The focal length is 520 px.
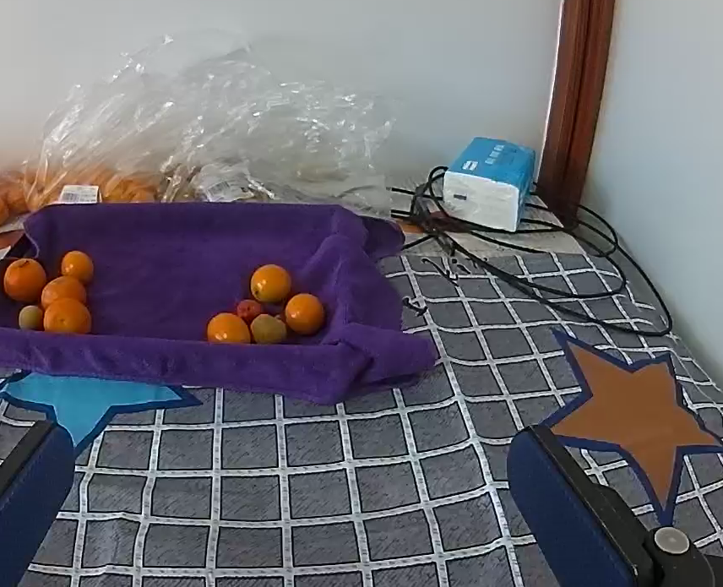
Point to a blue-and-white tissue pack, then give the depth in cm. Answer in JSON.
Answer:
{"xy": [489, 183], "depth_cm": 54.8}

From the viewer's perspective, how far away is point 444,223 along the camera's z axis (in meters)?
0.576

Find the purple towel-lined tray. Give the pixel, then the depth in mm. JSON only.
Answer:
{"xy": [147, 359], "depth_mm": 347}

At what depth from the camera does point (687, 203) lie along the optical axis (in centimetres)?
48.4

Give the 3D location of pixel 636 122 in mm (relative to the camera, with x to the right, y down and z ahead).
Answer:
(345, -203, 554)

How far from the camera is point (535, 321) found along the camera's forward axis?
0.444 m

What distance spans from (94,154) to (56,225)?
11.4 cm

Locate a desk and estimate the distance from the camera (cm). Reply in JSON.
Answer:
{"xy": [282, 549], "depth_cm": 26.8}

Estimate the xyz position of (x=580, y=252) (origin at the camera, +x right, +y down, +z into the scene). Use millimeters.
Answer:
(254, -45, 562)

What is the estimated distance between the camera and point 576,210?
69.4 centimetres

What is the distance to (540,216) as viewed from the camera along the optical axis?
2.019ft

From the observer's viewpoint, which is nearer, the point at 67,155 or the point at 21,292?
the point at 21,292

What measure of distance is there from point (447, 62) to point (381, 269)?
320 millimetres

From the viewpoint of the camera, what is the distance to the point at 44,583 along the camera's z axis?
221 millimetres

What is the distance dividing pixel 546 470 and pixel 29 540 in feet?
0.313

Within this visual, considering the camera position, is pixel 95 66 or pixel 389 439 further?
pixel 95 66

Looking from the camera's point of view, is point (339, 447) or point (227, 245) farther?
point (227, 245)

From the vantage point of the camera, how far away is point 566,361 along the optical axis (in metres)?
0.404

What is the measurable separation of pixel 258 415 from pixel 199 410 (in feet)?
0.137

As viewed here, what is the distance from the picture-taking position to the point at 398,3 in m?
0.566
